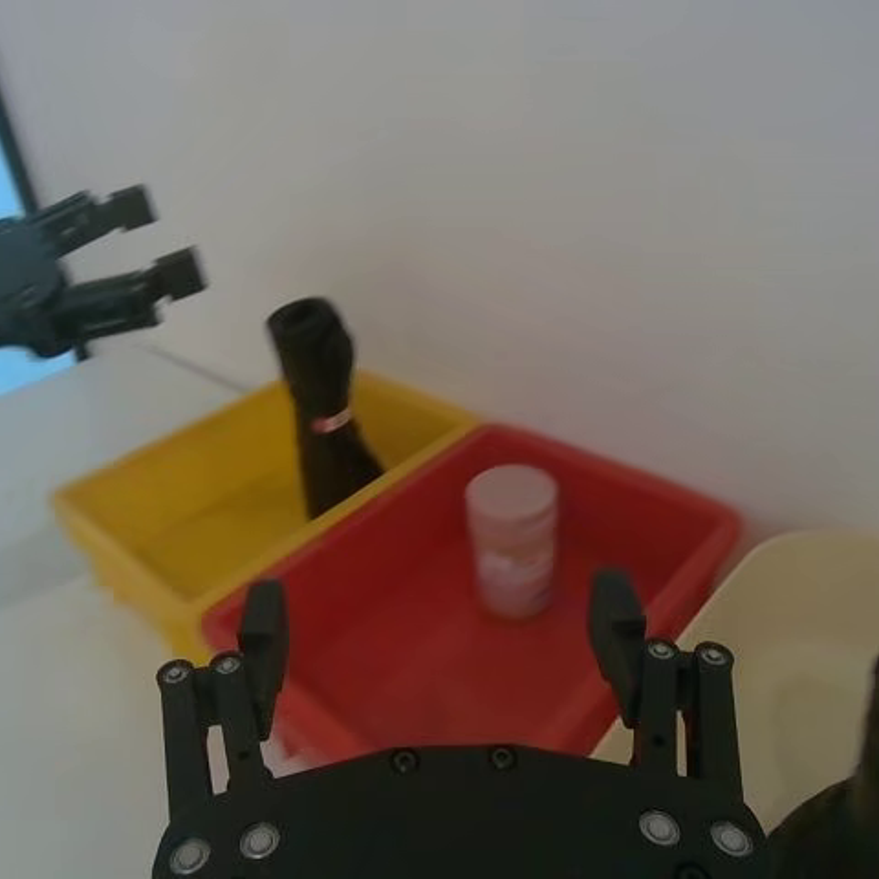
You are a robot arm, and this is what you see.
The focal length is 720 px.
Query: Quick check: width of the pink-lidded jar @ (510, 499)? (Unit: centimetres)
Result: Somewhere near 4.6 cm.
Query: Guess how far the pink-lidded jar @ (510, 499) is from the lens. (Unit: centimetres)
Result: Depth: 39.7 cm.
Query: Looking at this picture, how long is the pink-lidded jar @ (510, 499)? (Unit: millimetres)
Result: Somewhere around 89 mm.
